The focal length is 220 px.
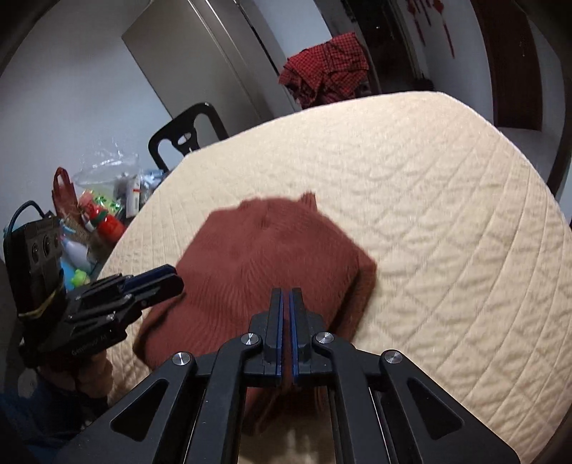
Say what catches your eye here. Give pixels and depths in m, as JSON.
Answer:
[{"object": "garment", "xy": [257, 264], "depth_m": 0.166}]

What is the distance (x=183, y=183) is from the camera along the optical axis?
0.551 meters

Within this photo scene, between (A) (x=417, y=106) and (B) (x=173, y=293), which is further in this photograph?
(A) (x=417, y=106)

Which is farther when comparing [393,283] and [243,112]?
[243,112]

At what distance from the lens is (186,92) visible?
1.036m

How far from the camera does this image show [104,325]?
9.8cm

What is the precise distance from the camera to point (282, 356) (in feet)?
0.247

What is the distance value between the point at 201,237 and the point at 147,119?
1338 mm

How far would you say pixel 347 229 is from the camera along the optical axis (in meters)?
0.208

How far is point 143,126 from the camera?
1.024 m

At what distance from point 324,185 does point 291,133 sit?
25.1 centimetres

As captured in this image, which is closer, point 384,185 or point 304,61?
point 384,185

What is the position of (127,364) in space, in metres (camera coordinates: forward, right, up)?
(0.202, -0.207, -0.164)

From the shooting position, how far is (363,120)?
36.6cm

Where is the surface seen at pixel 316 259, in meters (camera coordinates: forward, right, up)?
(0.149, 0.021, -0.013)

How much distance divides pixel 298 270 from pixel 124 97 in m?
1.492

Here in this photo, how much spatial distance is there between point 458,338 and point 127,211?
85.2 cm

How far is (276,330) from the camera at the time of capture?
83mm
